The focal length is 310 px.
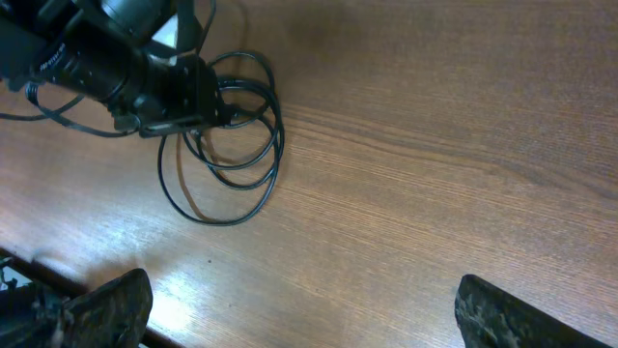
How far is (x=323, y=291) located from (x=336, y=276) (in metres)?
0.023

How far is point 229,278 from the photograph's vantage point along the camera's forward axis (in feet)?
1.326

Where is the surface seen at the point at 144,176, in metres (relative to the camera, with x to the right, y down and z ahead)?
(-0.246, 0.005, 0.474)

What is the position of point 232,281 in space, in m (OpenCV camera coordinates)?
(-0.095, 0.139, 0.403)

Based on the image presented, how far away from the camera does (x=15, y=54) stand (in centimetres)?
17.2

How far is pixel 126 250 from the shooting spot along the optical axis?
1.548ft

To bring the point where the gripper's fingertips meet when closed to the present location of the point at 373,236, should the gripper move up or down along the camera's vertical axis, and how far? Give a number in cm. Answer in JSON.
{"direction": "down", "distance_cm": 3.5}

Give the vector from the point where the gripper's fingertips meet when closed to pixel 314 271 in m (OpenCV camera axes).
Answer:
(0.010, 0.079, 0.271)

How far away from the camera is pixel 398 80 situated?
35.4 centimetres

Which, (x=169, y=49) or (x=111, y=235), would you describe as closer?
(x=169, y=49)

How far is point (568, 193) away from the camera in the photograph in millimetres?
288

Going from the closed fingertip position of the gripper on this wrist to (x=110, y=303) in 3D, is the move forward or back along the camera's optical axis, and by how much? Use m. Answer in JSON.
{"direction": "back", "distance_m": 0.020}

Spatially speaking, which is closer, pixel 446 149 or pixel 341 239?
pixel 446 149

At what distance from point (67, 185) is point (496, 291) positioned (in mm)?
648

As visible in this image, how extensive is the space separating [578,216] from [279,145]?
1.027 feet

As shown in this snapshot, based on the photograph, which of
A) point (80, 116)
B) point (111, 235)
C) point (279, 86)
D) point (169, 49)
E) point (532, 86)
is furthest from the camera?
point (80, 116)

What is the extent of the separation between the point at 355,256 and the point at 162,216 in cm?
28.5

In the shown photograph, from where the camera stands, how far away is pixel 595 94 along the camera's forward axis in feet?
0.947

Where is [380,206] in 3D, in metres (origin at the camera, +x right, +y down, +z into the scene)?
(0.082, 0.036, 0.346)

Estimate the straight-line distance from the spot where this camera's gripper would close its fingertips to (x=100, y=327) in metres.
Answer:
0.053

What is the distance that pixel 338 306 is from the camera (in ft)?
1.154

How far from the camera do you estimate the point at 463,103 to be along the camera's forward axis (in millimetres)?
327

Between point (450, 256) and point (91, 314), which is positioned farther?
point (450, 256)

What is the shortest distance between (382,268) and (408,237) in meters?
0.044

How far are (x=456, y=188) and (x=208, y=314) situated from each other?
0.342 meters

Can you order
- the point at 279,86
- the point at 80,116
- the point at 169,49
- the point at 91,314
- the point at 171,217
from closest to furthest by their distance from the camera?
the point at 91,314, the point at 169,49, the point at 279,86, the point at 171,217, the point at 80,116

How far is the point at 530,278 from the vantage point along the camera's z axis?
0.291 metres
